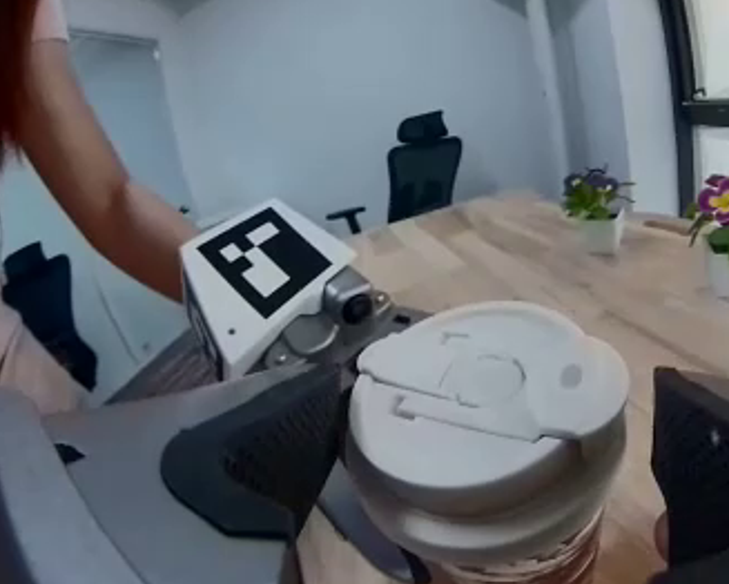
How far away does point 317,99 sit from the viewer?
2453 mm

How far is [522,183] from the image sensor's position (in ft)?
7.317

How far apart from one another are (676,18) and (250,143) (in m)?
3.105

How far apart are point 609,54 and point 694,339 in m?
1.449

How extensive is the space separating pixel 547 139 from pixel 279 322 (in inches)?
88.46

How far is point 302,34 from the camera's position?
7.406 ft

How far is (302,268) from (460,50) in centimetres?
251.9

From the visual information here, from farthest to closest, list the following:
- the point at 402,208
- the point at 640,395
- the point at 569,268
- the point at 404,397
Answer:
the point at 402,208 → the point at 569,268 → the point at 640,395 → the point at 404,397

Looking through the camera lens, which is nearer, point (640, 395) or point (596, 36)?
point (640, 395)

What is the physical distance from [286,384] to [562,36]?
2317mm

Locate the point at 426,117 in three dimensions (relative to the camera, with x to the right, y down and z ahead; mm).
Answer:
(330, -1041, 1817)

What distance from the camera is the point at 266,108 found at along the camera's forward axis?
2.621 m

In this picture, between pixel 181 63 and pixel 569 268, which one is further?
pixel 181 63

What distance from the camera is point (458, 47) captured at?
192.9 cm

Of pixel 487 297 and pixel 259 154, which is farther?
pixel 259 154

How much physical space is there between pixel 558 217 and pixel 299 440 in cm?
78.1

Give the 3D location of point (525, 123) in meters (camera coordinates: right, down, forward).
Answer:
(1.117, -1.208, 2.020)

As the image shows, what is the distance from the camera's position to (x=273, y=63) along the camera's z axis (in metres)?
2.433

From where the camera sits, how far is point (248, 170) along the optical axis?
9.625 feet

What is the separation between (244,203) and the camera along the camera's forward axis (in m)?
3.103

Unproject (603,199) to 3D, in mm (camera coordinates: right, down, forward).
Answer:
(359, -131, 411)

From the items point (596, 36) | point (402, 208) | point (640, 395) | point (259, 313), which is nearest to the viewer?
point (259, 313)

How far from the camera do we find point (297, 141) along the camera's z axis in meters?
2.666
